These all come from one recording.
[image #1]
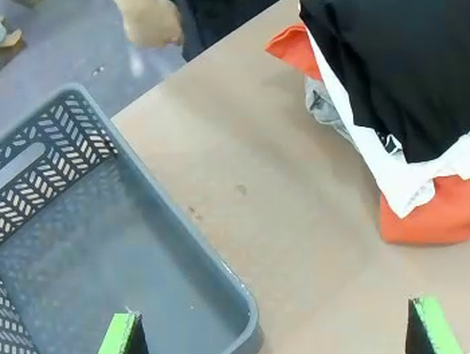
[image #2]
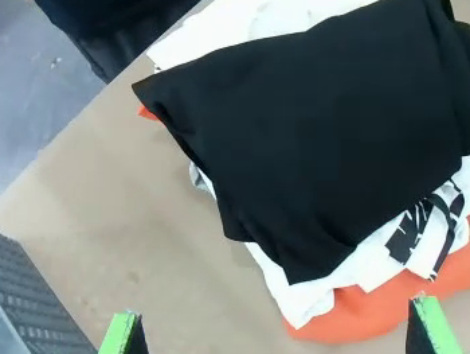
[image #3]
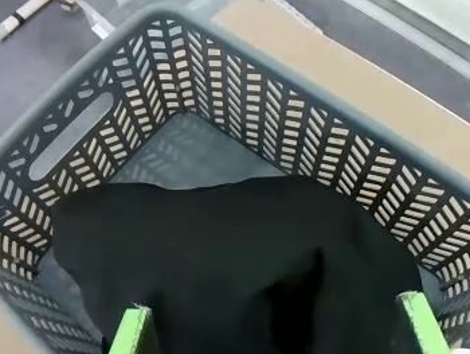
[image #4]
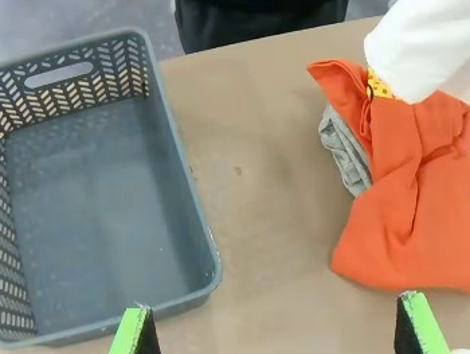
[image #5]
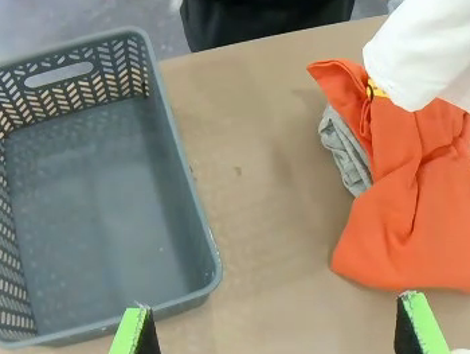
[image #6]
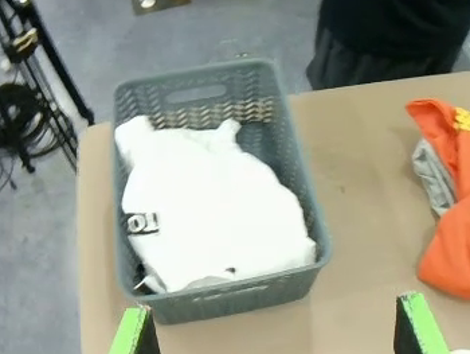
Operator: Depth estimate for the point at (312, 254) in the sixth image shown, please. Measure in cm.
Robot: roughly 51.9 cm
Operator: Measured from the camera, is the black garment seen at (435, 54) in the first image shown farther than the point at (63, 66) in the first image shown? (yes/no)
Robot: no
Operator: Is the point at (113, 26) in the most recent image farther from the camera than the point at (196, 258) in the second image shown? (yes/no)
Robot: yes
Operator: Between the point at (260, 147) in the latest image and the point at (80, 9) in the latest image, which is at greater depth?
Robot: the point at (80, 9) in the latest image
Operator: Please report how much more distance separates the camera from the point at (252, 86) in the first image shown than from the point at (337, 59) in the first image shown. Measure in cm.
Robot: roughly 17.2 cm
